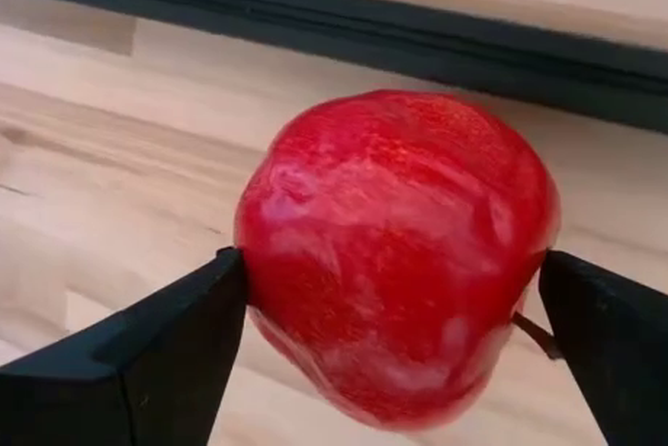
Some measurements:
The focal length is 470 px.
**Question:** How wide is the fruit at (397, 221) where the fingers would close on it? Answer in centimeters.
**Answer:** 6.1 centimeters

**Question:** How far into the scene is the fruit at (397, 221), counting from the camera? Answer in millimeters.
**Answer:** 87 millimeters

